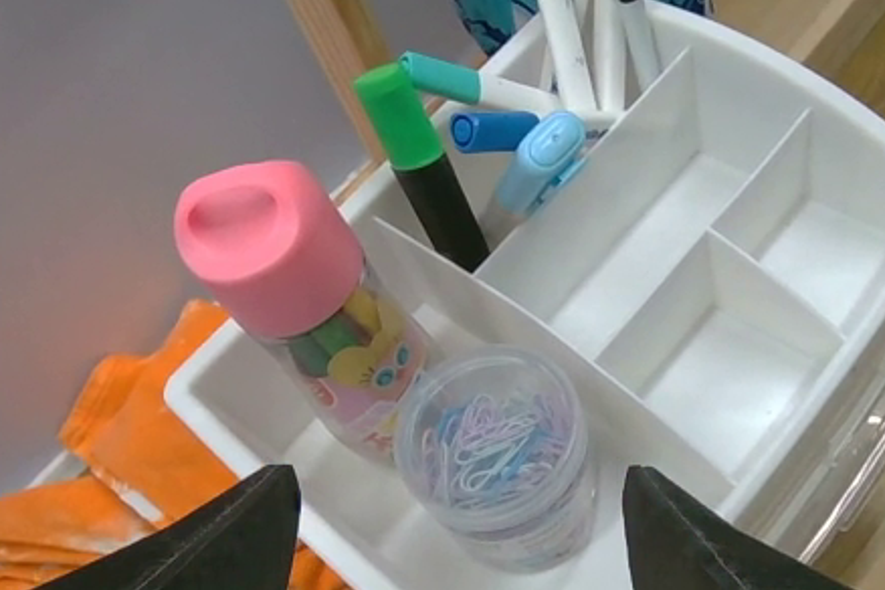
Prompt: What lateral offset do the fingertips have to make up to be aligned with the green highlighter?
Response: Left 1.8 centimetres

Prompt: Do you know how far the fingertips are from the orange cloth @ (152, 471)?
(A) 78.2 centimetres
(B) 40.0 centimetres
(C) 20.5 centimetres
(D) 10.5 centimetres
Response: B

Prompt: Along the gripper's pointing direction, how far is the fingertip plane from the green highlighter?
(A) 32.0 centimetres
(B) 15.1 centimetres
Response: B

